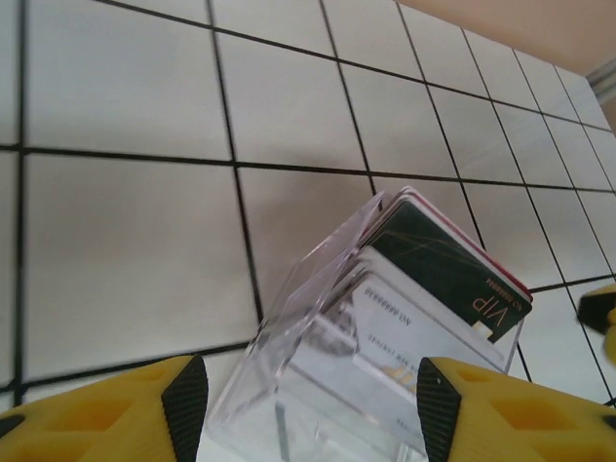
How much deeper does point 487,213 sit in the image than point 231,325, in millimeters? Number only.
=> 142
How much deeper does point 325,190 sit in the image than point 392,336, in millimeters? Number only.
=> 82
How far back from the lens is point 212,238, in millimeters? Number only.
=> 198
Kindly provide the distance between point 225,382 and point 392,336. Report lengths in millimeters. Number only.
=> 78
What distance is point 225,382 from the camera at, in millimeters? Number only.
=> 175
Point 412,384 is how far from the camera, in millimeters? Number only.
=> 175
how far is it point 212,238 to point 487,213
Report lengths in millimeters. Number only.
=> 241
